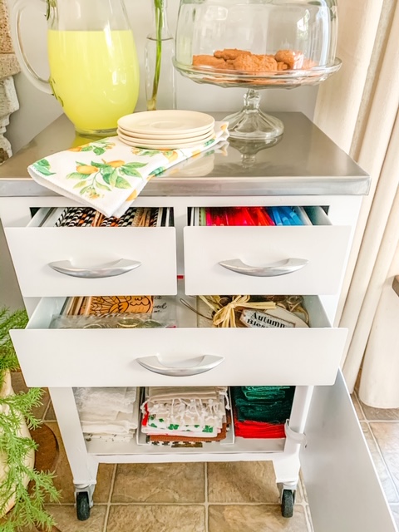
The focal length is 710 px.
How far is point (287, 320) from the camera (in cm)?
123.0
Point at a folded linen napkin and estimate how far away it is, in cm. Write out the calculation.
Pixel: (110, 170)
Edge pixels: (39, 184), (225, 139)
Apparent size = sqrt((225 - 39)^2 + (184 - 139)^2) = 191 px
Real size: about 29.5 cm
Distance = focal length * real size / apparent size = 710 * 29.5 / 191 = 109.7 cm
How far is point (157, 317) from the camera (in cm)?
124.8
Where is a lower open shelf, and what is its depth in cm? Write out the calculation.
Pixel: (186, 454)
Edge pixels: (88, 452), (283, 449)
Apparent size = sqrt((283 - 88)^2 + (452 - 449)^2) = 195 px
Real size: about 36.8 cm
Distance = focal length * real size / apparent size = 710 * 36.8 / 195 = 134.0 cm
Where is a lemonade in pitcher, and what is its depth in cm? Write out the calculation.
Pixel: (94, 76)
Edge pixels: (81, 31), (110, 132)
Apparent size = sqrt((110 - 81)^2 + (132 - 31)^2) = 105 px
Real size: about 18.4 cm
Distance = focal length * real size / apparent size = 710 * 18.4 / 105 = 124.4 cm
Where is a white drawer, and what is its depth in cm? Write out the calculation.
Pixel: (178, 351)
Edge pixels: (18, 353), (342, 351)
Apparent size = sqrt((342 - 18)^2 + (353 - 351)^2) = 324 px
Real size: about 52.5 cm
Distance = focal length * real size / apparent size = 710 * 52.5 / 324 = 115.0 cm
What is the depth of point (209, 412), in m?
1.319
